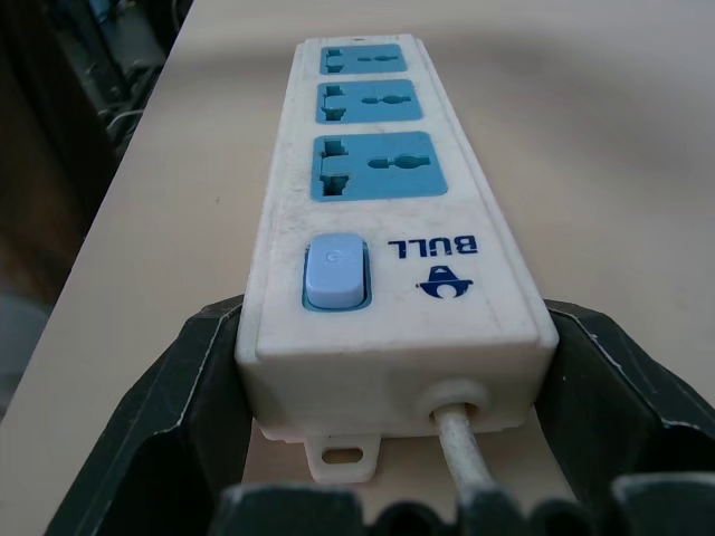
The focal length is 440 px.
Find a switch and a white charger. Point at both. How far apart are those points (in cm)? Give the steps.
Switch: pixel (336, 262), depth ≈ 8.1 cm
White charger: pixel (393, 306), depth ≈ 7.7 cm
Difference in the image plane ≈ 1.3 cm
Depth difference = 8.1 - 7.7 = 0.4 cm
Total distance = √(difference in the image plane² + depth difference²) = √(1.3² + 0.4²) = 1.4 cm
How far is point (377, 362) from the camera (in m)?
0.072
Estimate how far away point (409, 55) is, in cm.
17.6
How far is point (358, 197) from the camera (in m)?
0.103
